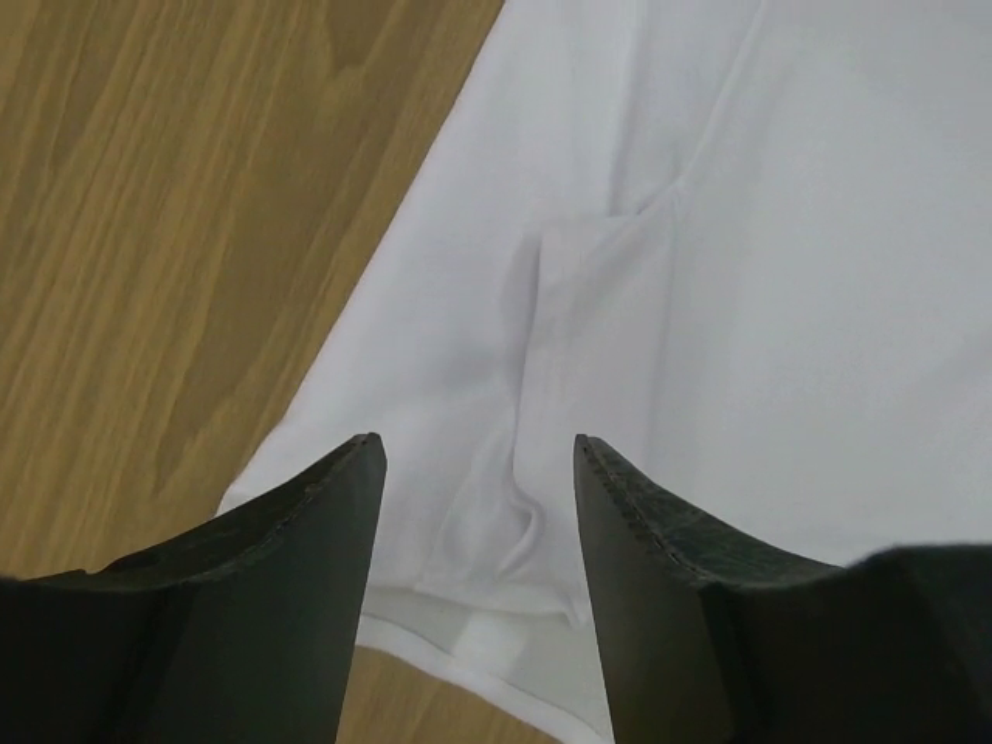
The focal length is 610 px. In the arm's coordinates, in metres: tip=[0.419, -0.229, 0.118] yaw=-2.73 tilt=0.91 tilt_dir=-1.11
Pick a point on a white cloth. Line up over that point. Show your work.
White cloth: at (690, 233)
Going straight down, the gripper lands at: (504, 424)
Offset right in the image: about 0.075 m
Offset up in the image: about 0.075 m
Image right, in the arm's axes = (cos(yaw), sin(yaw)) = (cos(-2.73), sin(-2.73)) = (-0.916, -0.400)
Image up, in the arm's axes = (-sin(yaw), cos(yaw)) = (0.400, -0.916)
Move = offset right * image right + offset up * image up = 0.075 * (-0.916, -0.400) + 0.075 * (0.400, -0.916) = (-0.039, -0.099) m
Goal = tip + move = (0.419, -0.229) + (-0.039, -0.099) = (0.380, -0.328) m
Length of the move = sqrt((-0.039)^2 + (-0.099)^2) = 0.106 m
Lined up to begin with (within 0.02 m)? 0.106 >= 0.02, so no
